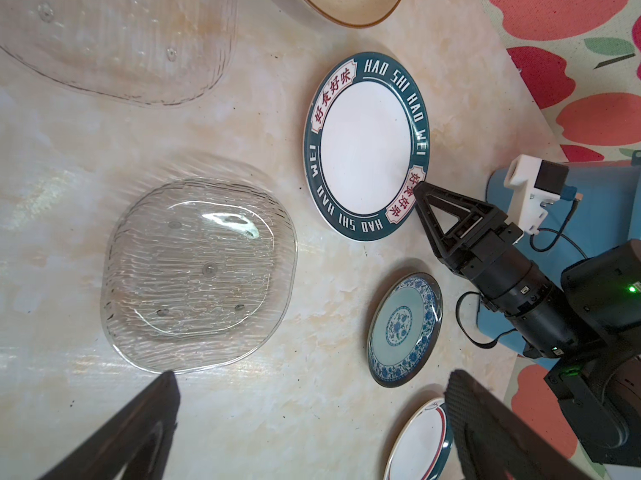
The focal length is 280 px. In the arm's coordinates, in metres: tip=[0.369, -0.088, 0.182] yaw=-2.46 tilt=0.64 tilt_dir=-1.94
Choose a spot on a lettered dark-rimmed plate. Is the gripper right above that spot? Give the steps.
Lettered dark-rimmed plate: at (367, 135)
Where the gripper would land: (198, 258)
Error right in the image ≈ 0.180 m
Error up in the image ≈ 0.103 m
Image right, in the arm's axes = (cos(yaw), sin(yaw)) = (cos(-2.46), sin(-2.46)) = (-0.777, -0.630)
Image up, in the arm's axes = (-sin(yaw), cos(yaw)) = (0.630, -0.777)
Move = error right * image right + error up * image up = 0.180 * (-0.777, -0.630) + 0.103 * (0.630, -0.777) = (-0.075, -0.193) m
Goal = tip + move = (0.369, -0.088) + (-0.075, -0.193) = (0.294, -0.281) m
Length of the move = sqrt((-0.075)^2 + (-0.193)^2) = 0.207 m
Lined up (within 0.02 m)? 0.207 >= 0.02, so no
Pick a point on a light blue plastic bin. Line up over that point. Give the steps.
Light blue plastic bin: at (629, 202)
Where the gripper would land: (198, 258)
Error right in the image ≈ 0.441 m
Error up in the image ≈ 0.032 m
Image right, in the arm's axes = (cos(yaw), sin(yaw)) = (cos(-2.46), sin(-2.46)) = (-0.777, -0.630)
Image up, in the arm's axes = (-sin(yaw), cos(yaw)) = (0.630, -0.777)
Move = error right * image right + error up * image up = 0.441 * (-0.777, -0.630) + 0.032 * (0.630, -0.777) = (-0.322, -0.303) m
Goal = tip + move = (0.369, -0.088) + (-0.322, -0.303) = (0.047, -0.391) m
Length of the move = sqrt((-0.322)^2 + (-0.303)^2) = 0.442 m
Lined up to begin with (within 0.02 m)? 0.442 >= 0.02, so no
